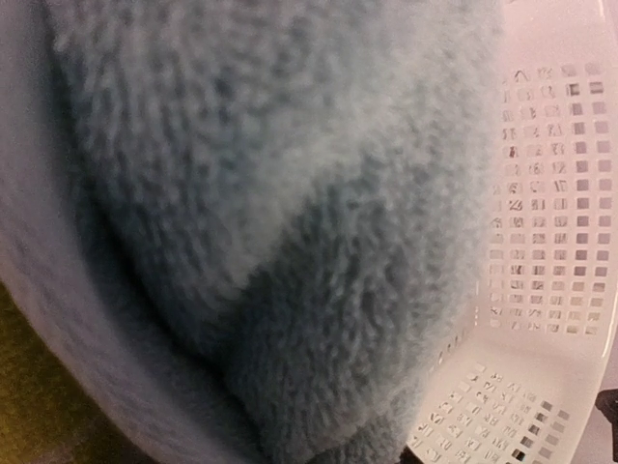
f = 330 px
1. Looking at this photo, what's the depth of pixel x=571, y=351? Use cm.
15.8 cm.
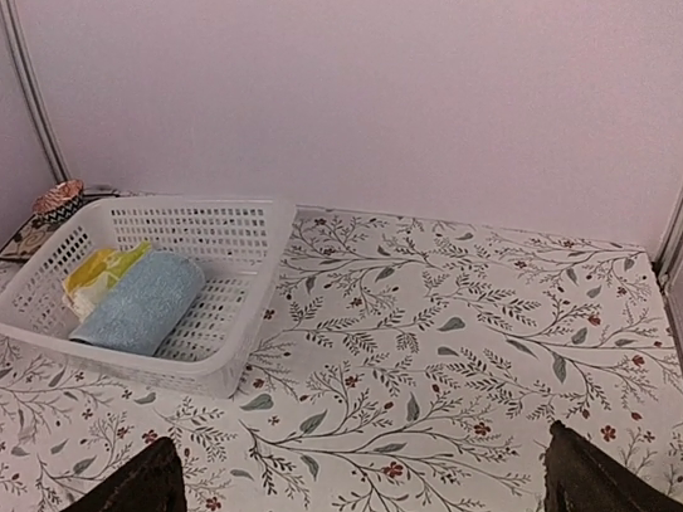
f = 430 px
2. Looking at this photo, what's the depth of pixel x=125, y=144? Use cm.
73.4 cm.
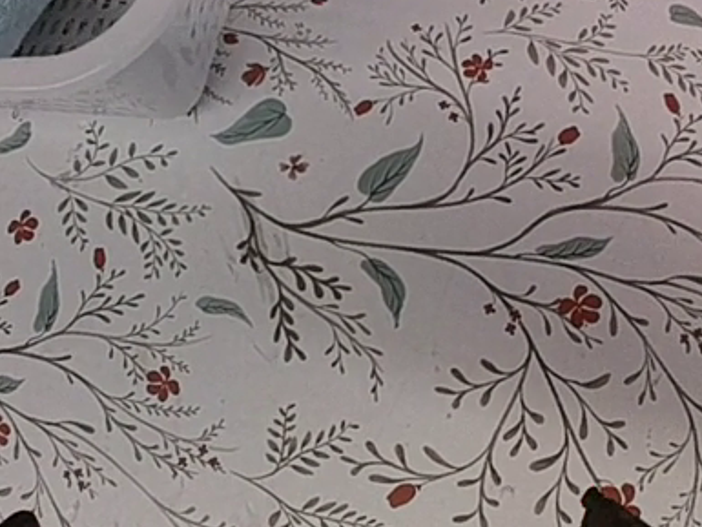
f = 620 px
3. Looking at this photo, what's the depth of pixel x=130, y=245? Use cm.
25.1 cm.
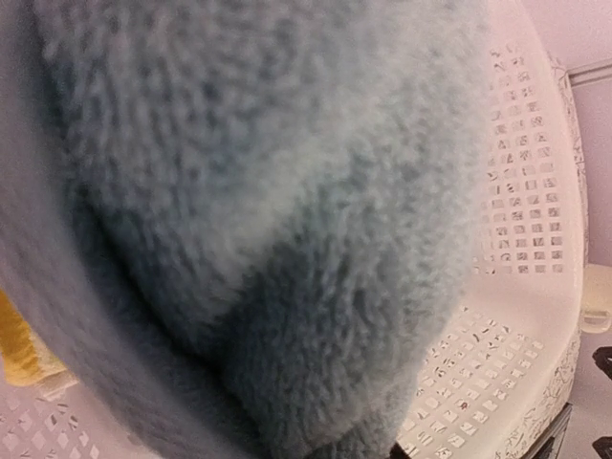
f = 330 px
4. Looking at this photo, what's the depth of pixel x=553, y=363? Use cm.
16.8 cm.
